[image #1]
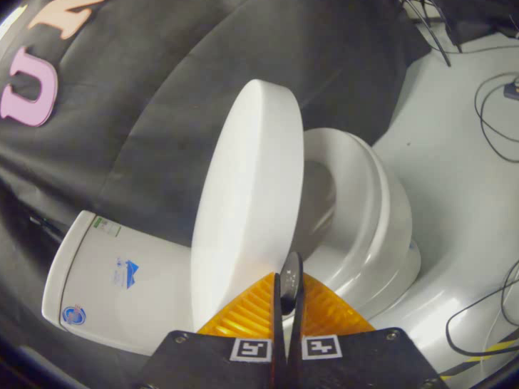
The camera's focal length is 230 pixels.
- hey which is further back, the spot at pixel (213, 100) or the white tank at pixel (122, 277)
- The spot at pixel (213, 100).
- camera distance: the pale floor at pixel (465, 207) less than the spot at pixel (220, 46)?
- Yep.
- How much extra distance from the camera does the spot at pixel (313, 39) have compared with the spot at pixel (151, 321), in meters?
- 0.132 meters.
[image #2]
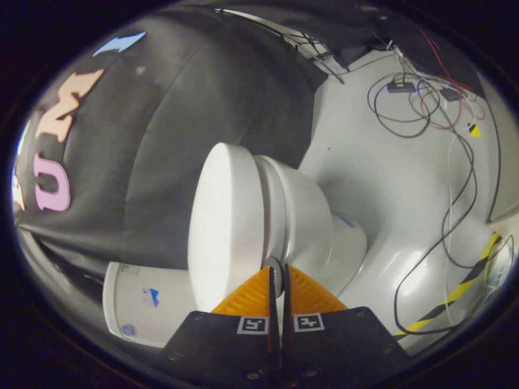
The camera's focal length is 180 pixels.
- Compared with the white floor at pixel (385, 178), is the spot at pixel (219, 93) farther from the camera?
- Yep.
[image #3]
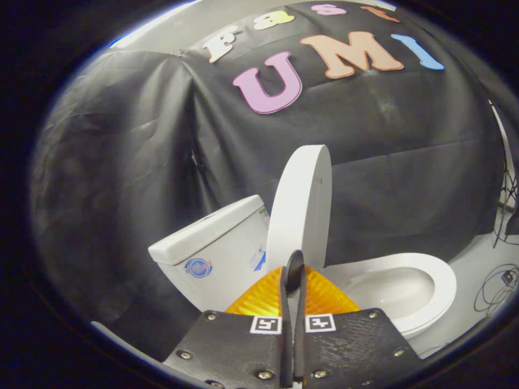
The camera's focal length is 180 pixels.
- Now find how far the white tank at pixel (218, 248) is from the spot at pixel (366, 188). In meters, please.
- 0.557 meters.
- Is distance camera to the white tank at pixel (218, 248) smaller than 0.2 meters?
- Nope.
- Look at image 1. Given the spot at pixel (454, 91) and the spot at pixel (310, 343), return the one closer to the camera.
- The spot at pixel (310, 343).
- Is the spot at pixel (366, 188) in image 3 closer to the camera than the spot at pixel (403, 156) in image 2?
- Nope.
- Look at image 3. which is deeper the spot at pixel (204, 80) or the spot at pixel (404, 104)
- The spot at pixel (204, 80).
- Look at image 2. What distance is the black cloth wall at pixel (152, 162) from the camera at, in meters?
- 0.550 meters.
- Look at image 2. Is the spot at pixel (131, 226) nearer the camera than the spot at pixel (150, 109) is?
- Nope.
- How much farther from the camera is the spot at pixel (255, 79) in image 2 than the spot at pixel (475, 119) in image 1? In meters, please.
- 0.172 meters.
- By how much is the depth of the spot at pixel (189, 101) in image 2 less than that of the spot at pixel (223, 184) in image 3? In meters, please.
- 0.294 meters.
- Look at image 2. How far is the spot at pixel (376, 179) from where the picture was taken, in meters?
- 0.389 meters.
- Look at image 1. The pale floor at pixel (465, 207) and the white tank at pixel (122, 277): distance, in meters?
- 0.706 meters.
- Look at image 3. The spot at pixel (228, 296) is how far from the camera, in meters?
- 0.290 meters.
